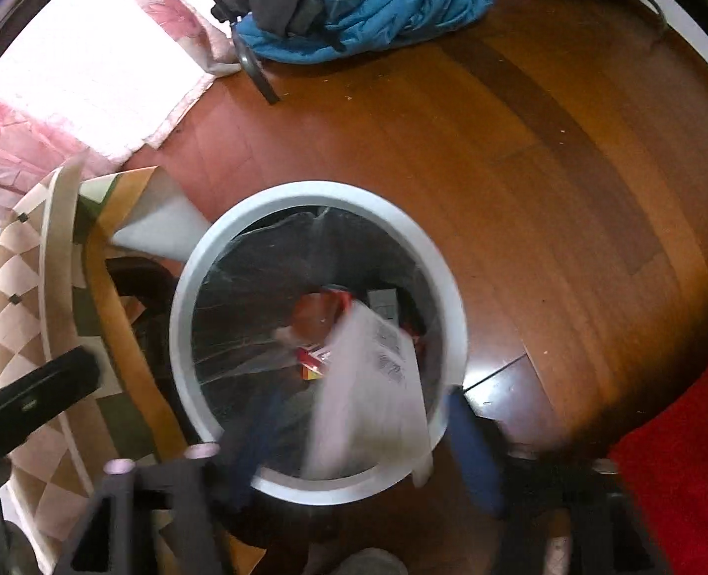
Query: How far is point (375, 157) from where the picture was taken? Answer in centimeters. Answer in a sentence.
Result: From the lens, point (375, 157) is about 52.2 centimeters away.
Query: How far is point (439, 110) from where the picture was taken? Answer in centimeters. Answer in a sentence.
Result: From the lens, point (439, 110) is about 50.2 centimeters away.
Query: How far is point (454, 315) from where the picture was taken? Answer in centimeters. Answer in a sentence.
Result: From the lens, point (454, 315) is about 18.5 centimeters away.
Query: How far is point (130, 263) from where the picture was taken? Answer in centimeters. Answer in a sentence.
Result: From the lens, point (130, 263) is about 38.7 centimeters away.
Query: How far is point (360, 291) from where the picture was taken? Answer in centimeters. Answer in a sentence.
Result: From the lens, point (360, 291) is about 39.1 centimeters away.
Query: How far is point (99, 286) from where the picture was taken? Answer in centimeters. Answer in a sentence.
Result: From the lens, point (99, 286) is about 30.2 centimeters away.
